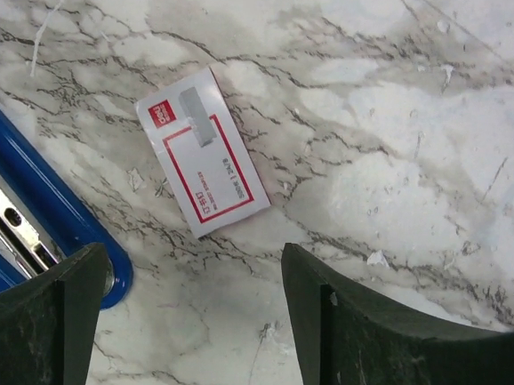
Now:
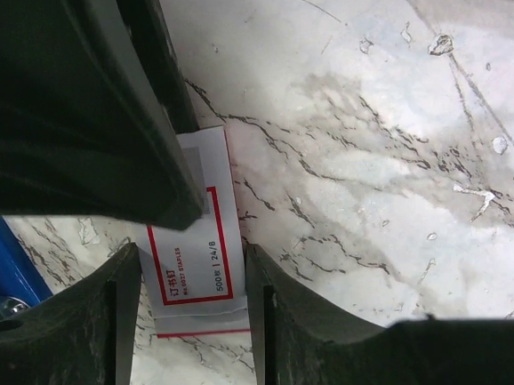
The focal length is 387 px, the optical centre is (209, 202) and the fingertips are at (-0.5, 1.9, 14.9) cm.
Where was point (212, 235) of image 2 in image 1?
[224, 153]
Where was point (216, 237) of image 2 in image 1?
[227, 155]
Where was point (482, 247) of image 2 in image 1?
[458, 112]
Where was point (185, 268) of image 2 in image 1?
[210, 187]
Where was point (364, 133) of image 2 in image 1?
[333, 45]
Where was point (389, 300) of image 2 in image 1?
[395, 176]
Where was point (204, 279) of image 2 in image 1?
[227, 192]
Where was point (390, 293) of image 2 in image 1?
[394, 171]
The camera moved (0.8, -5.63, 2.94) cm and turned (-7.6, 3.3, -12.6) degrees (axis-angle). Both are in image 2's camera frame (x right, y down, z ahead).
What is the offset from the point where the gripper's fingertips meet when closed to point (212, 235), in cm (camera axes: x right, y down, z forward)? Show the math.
Same point in image 1: (224, 153)
Lens distortion: small
Without the rotation = (224, 153) rotated by (7.6, -3.3, 12.6) degrees = (218, 102)
Parallax in y = 102 − 235 = -133 px
Pixels from centre = 102 − 202 = -100 px
Depth = (focal length × move down − pixels from centre × move ahead) / parallax = (387 × (-5.63) − (-100) × 2.94) / (-133) = (-2178.81 − (-294)) / (-133) = -1884.81 / (-133) = 14.2 cm
Right of the camera = (x − centre x) × depth / focal length = (212 − 209) × 14.2 / 387 = 0.1 cm
Down from the camera = (y − centre y) × depth / focal length = (235 − 202) × 14.2 / 387 = 1.2 cm
From the fingertips = (right, down, depth) − fingertips = (0.1, 1.2, 14.2) − (-0.5, 1.9, 14.9) = (0.6, -0.7, -0.7) cm
Is that point where the fingertips would close? yes
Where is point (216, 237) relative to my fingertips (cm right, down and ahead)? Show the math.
Same point in image 1: (227, 155)
Lens distortion: small
Without the rotation = (227, 155) rotated by (7.6, -3.3, 12.6) degrees = (221, 105)
Parallax in y = 105 − 237 = -132 px
Pixels from centre = 105 − 202 = -97 px
Depth = (focal length × move down − pixels from centre × move ahead) / parallax = (387 × (-5.63) − (-97) × 2.94) / (-132) = (-2178.81 − (-285.18)) / (-132) = -1893.63 / (-132) = 14.3 cm
Right of the camera = (x − centre x) × depth / focal length = (216 − 209) × 14.3 / 387 = 0.3 cm
Down from the camera = (y − centre y) × depth / focal length = (237 − 202) × 14.3 / 387 = 1.3 cm
From the fingertips = (right, down, depth) − fingertips = (0.3, 1.3, 14.3) − (-0.5, 1.9, 14.9) = (0.8, -0.6, -0.6) cm
Is that point where the fingertips would close? yes
